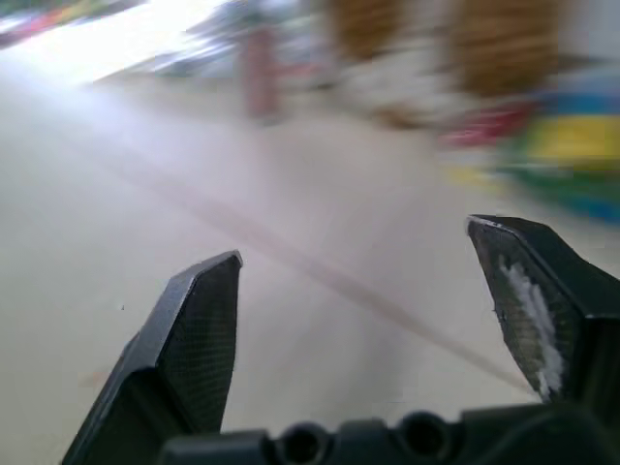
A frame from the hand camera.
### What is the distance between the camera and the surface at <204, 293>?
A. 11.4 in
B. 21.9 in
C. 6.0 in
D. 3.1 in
D

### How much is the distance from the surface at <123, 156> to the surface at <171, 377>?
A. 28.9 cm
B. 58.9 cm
A

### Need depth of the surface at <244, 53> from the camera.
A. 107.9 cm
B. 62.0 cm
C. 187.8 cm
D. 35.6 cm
D

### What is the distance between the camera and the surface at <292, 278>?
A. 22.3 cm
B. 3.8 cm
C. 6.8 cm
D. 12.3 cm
A

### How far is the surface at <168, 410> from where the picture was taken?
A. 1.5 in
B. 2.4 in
B

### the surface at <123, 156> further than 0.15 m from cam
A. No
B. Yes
B

